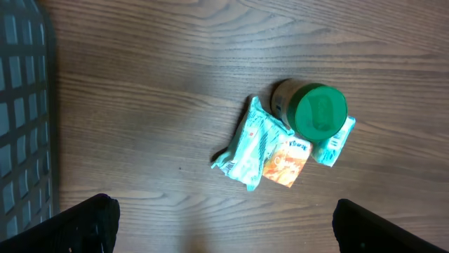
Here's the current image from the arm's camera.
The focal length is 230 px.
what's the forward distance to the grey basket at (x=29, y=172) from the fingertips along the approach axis 11.4 cm
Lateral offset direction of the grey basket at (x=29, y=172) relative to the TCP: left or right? left
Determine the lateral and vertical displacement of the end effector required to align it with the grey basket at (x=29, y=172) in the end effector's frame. left 19.8 cm, then down 7.0 cm
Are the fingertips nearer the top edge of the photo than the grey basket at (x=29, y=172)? no
